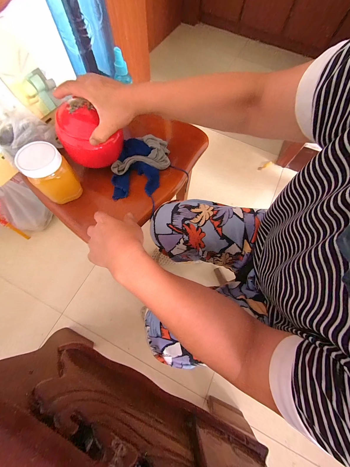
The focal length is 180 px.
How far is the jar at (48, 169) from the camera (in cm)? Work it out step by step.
Edge pixels: (24, 145), (76, 199)
Actual size ≈ 15.0 cm
Size in the image = √((76 − 24)² + (199 − 145)²) = 75 px
Distance = focal length × actual size / size in the image = 180 × 15.0 / 75 = 36.0 cm
